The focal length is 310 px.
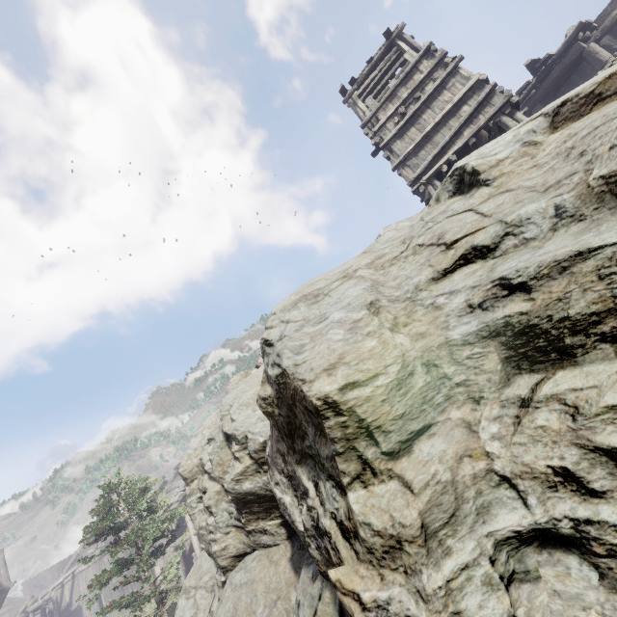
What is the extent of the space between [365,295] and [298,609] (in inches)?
141

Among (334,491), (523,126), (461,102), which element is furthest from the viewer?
(461,102)

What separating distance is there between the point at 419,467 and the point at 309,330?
57.7 inches

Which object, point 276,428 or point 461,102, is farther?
point 461,102

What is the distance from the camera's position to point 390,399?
228cm

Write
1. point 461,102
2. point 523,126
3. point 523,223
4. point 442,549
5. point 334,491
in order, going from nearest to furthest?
point 442,549
point 334,491
point 523,223
point 523,126
point 461,102

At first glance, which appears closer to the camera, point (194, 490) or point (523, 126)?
point (523, 126)

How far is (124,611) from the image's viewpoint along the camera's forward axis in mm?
26375

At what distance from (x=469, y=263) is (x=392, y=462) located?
6.33ft

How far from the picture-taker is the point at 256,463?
6.20 meters

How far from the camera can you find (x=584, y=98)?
3.10 m

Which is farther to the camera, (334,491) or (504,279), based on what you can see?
(334,491)

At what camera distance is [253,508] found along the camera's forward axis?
6523 mm

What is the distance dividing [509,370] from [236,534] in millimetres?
7398

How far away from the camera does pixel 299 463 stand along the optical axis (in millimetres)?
3393

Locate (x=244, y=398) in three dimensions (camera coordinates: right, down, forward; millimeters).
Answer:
(-1525, 2145, 7340)

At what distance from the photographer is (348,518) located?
233 cm

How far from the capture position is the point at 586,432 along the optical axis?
6.06ft

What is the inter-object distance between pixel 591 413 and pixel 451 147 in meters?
11.1

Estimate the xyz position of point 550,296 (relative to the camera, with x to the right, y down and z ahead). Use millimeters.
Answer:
(1656, -82, 2107)

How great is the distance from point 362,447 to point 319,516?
989 millimetres

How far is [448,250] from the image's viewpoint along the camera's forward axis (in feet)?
10.1

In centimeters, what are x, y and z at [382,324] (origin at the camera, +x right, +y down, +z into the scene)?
(66, 14, 278)
